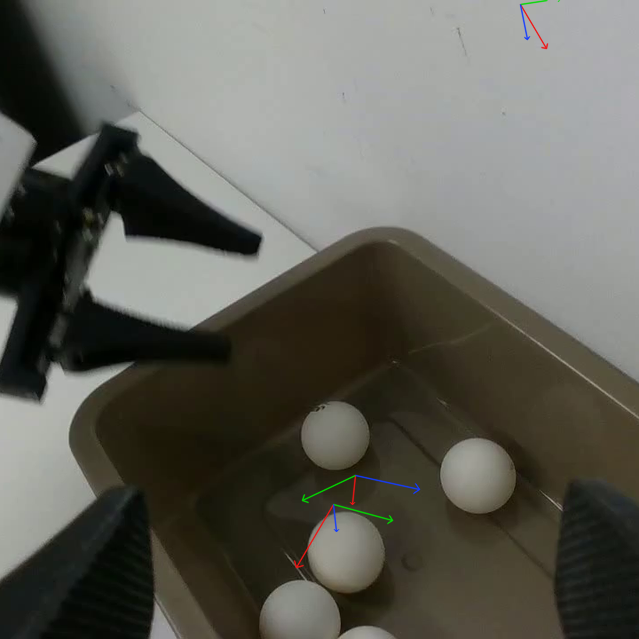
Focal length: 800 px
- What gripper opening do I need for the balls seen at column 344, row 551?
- about 4.1 centimeters
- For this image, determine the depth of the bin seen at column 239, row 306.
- about 45.8 centimeters
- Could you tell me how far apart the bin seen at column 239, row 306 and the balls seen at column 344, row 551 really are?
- about 14.8 centimeters
